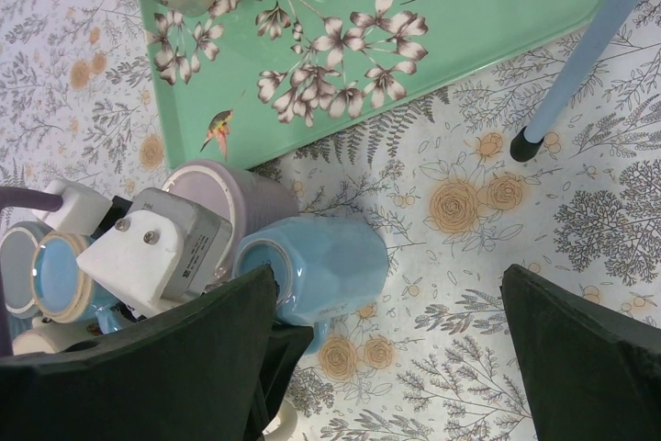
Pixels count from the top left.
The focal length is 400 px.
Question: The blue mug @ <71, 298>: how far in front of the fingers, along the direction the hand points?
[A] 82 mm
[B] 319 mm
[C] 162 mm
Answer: A

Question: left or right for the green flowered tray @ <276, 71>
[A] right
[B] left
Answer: B

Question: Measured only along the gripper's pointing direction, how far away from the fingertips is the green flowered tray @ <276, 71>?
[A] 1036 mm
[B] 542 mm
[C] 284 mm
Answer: C

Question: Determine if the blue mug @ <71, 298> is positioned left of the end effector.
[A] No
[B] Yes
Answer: B

